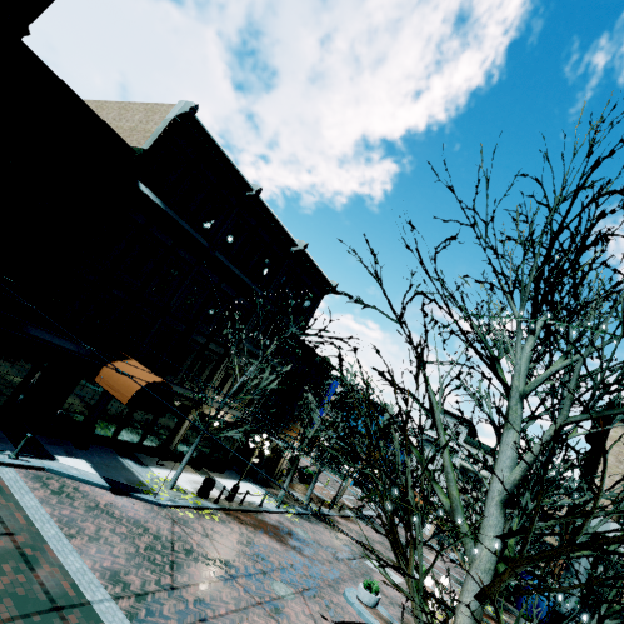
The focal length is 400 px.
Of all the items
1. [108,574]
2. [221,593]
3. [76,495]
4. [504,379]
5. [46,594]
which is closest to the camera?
[504,379]

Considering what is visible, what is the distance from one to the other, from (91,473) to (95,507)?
2.35 meters

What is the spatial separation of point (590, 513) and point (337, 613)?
1632cm

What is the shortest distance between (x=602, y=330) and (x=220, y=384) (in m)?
22.5

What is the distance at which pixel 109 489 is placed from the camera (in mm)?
15843

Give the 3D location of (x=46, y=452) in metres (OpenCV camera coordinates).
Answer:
(-9.79, 5.16, 16.02)

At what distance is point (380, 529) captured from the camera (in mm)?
35739

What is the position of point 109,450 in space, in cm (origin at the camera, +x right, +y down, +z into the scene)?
(-921, 631, 1953)

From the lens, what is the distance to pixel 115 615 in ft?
32.3

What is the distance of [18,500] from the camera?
485 inches

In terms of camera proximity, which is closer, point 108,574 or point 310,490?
point 108,574

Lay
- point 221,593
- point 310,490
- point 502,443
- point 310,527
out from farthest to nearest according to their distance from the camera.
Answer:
point 310,490 → point 310,527 → point 221,593 → point 502,443

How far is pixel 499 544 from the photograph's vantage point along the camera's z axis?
3.70 metres

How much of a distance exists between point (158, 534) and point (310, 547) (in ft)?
32.5

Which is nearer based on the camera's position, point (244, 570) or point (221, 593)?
point (221, 593)

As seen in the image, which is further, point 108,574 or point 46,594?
point 108,574

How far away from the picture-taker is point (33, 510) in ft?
40.1

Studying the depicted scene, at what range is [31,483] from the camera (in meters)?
13.6

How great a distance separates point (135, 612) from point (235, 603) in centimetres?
362

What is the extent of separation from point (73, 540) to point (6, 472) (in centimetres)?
365

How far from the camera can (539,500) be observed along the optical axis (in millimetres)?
2984

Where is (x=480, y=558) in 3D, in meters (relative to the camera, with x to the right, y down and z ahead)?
(1.58, 2.27, 3.68)

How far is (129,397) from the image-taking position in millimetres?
15188
